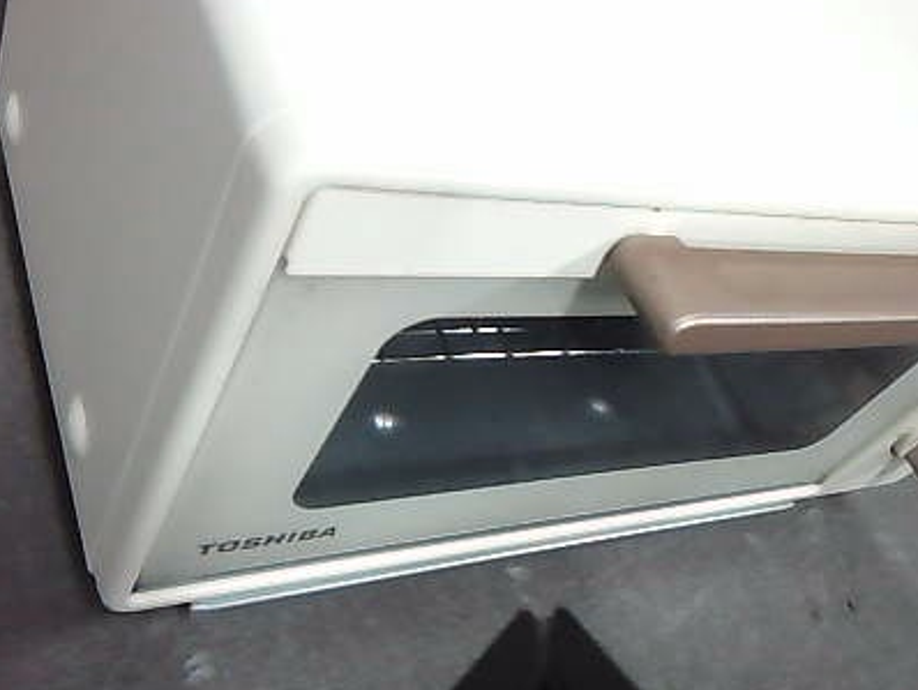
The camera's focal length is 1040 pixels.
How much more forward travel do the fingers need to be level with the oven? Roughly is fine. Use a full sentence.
The forward offset of the oven from the gripper's fingertips along the gripper's axis is 11 cm.
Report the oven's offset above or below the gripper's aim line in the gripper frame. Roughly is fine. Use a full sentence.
The gripper's vertical error to the oven, expressed in its own frame, is 4 cm up.
